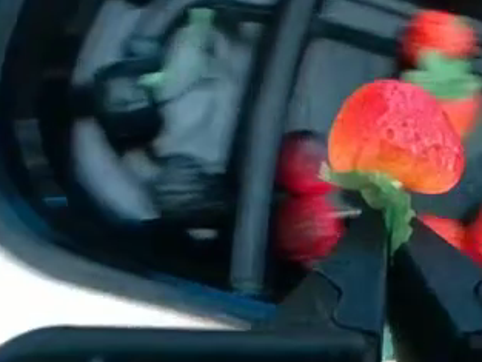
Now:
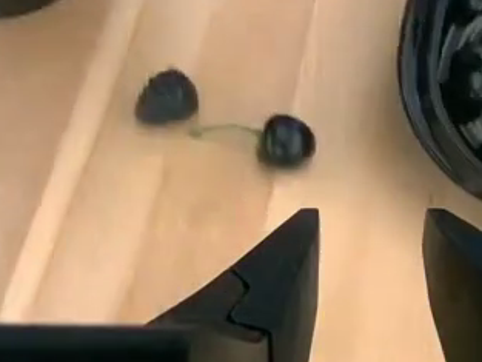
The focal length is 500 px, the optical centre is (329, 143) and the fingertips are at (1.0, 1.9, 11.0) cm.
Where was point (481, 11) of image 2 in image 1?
out of view
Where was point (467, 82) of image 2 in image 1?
[106, 93]
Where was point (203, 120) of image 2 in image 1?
out of view
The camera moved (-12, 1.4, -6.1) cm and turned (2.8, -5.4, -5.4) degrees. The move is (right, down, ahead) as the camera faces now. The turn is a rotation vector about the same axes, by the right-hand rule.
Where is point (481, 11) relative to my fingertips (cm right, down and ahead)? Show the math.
Match in image 1: out of view, so can't triangulate
Depth by eye ~ 25.9 cm
Right of the camera = (x - centre x) * depth / focal length = (481 - 329) * 25.9 / 500 = 7.9 cm
Down from the camera = (y - centre y) * depth / focal length = (11 - 143) * 25.9 / 500 = -6.8 cm
From the fingertips = (right, down, depth) - fingertips = (7.9, -6.8, 25.9) - (1.0, 1.9, 11.0) = (6.9, -8.7, 14.9) cm
Would closing now pinch that exact spot? no
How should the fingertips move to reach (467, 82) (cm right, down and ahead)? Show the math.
Match in image 1: (106, 93)
Lens distortion: small
Corrected for the turn = (106, 93) rotated by (-2.8, 5.4, 5.4) degrees = (165, 101)
Parallax in x = 165 - 467 = -302 px
Pixels from centre = 165 - 329 = -164 px
Depth = (focal length * move right - pixels from centre * move ahead) / parallax = (500 * (-12) - (-164) * (-6.1)) / (-302) = (-6000 - 1000.4) / (-302) = -7000.4 / (-302) = 23.2 cm
Right of the camera = (x - centre x) * depth / focal length = (467 - 329) * 23.2 / 500 = 6.4 cm
Down from the camera = (y - centre y) * depth / focal length = (82 - 143) * 23.2 / 500 = -2.8 cm
From the fingertips = (right, down, depth) - fingertips = (6.4, -2.8, 23.2) - (1.0, 1.9, 11.0) = (5.4, -4.7, 12.2) cm
Would closing now pinch that exact spot? no
